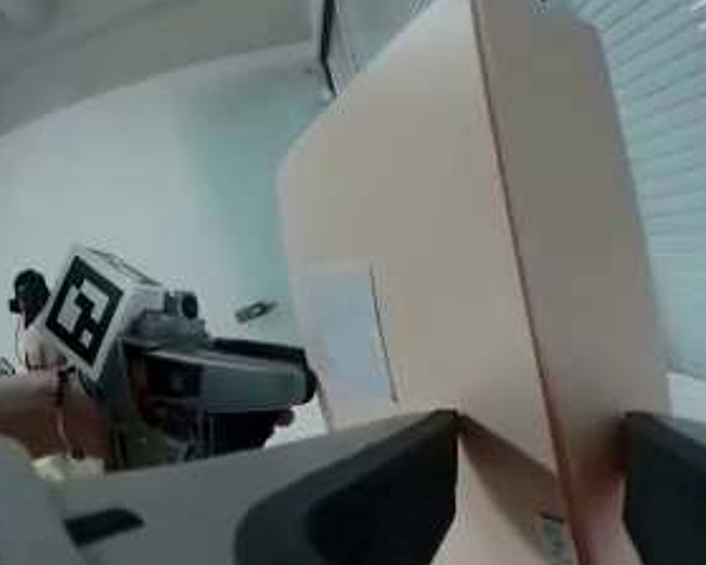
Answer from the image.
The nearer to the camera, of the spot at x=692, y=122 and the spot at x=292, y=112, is the spot at x=692, y=122.
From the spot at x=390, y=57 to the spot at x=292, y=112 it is 2.469 meters.
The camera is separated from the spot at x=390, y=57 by 0.104 meters.
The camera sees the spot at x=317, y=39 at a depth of 2.121 meters.
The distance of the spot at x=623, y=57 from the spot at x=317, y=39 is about 2.249 meters.
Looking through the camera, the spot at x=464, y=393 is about 0.102 meters away.
